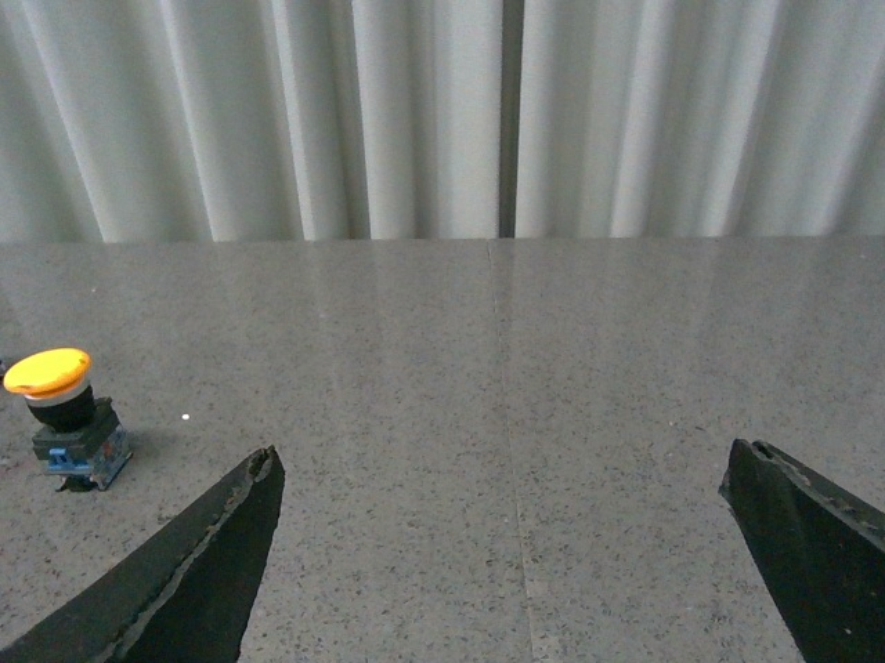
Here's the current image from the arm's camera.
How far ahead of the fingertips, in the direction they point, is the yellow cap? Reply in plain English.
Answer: I'd say 16.1 centimetres.
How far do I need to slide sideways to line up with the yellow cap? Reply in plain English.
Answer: Maybe 21.5 centimetres to the left.
